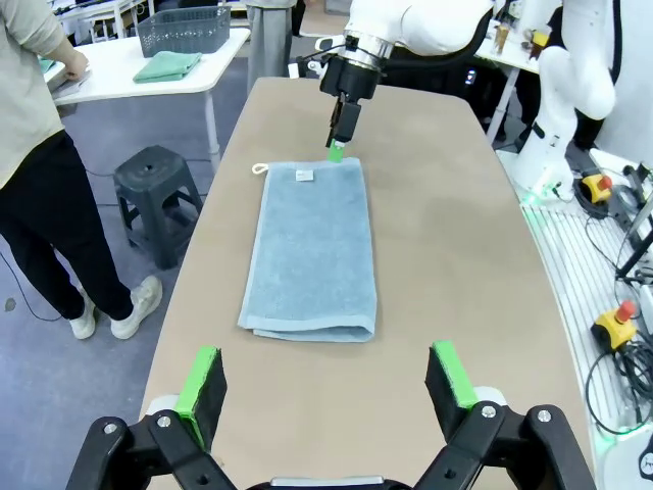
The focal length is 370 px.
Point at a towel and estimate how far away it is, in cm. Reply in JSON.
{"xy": [309, 291], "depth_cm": 50.6}
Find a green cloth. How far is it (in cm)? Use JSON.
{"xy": [166, 66], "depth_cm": 94.0}
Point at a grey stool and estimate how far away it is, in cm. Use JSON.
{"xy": [148, 181], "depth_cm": 129.6}
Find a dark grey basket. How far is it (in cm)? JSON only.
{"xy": [198, 30], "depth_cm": 102.6}
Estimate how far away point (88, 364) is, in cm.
123.2
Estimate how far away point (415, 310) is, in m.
0.502
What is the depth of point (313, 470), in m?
0.359
